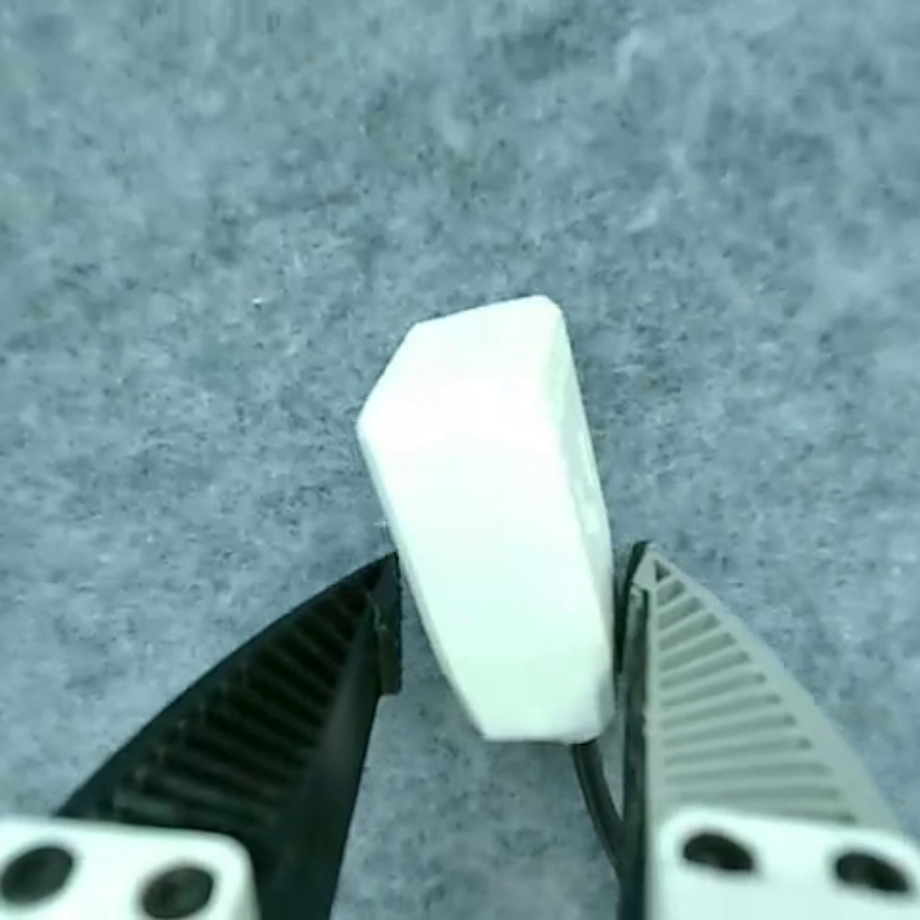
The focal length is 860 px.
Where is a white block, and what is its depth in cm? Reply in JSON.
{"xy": [474, 436], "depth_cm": 9.5}
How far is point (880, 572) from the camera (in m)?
0.13
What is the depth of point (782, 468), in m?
0.12
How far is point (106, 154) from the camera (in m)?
0.11
